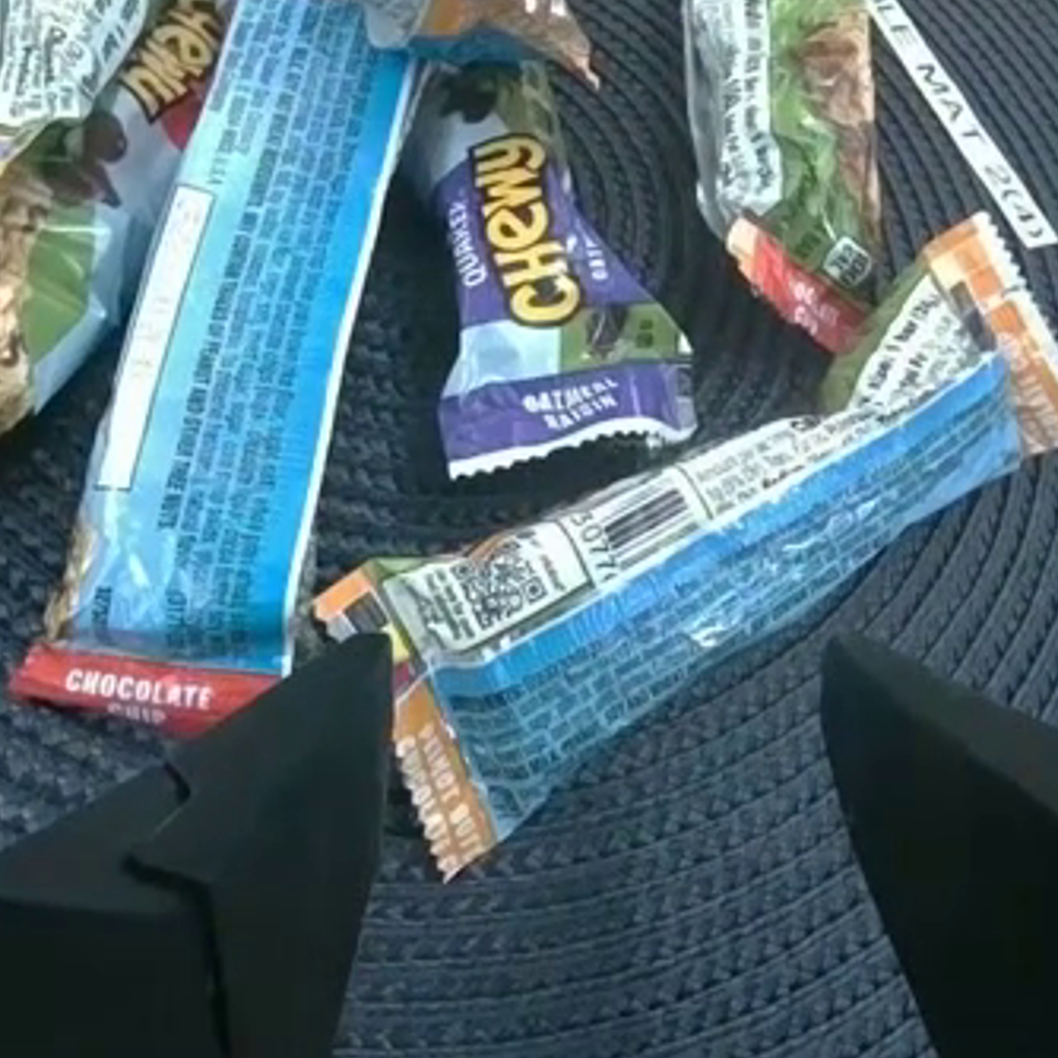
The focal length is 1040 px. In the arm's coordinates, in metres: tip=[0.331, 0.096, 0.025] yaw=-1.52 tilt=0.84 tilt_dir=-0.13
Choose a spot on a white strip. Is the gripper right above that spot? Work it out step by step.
White strip: at (169, 274)
Going straight down, the gripper lands at: (551, 736)
Offset right in the image ≈ -0.054 m
Offset up in the image ≈ 0.056 m
Image right, in the arm's axes = (cos(yaw), sin(yaw)) = (cos(-1.52), sin(-1.52)) = (0.051, -0.999)
Image up, in the arm's axes = (-sin(yaw), cos(yaw)) = (0.999, 0.051)
Move = offset right * image right + offset up * image up = -0.054 * (0.051, -0.999) + 0.056 * (0.999, 0.051) = (0.053, 0.057) m
Goal = tip + move = (0.331, 0.096) + (0.053, 0.057) = (0.384, 0.153) m
Length of the move = sqrt(0.053^2 + 0.057^2) = 0.078 m
Lined up (within 0.02 m)? 0.078 >= 0.02, so no
